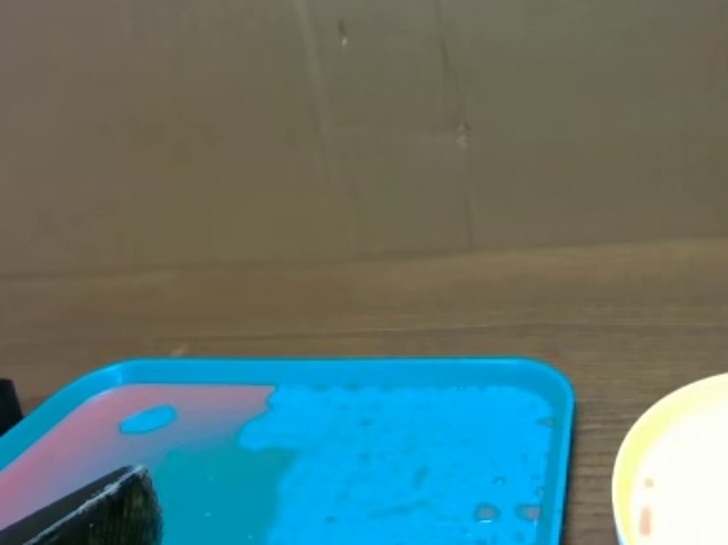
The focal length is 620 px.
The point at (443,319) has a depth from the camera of 531 mm.
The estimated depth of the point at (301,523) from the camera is 349 mm.
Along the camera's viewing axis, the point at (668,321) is 444 mm out.
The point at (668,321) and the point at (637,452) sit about 186 mm from each other.
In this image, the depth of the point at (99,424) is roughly 502 mm.
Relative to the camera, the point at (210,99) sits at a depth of 691 mm.
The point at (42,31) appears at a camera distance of 733 mm.
